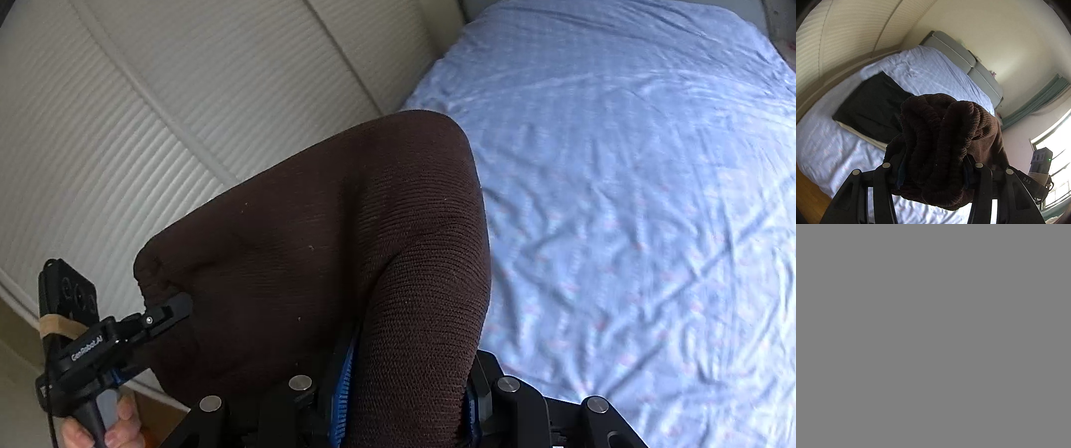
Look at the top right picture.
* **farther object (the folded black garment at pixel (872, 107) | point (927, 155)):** The folded black garment at pixel (872, 107)
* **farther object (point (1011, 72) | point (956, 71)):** Point (1011, 72)
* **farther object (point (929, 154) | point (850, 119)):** Point (850, 119)
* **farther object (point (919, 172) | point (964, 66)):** Point (964, 66)
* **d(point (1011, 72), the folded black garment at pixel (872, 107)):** 250.5 cm
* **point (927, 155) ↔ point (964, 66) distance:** 187.8 cm
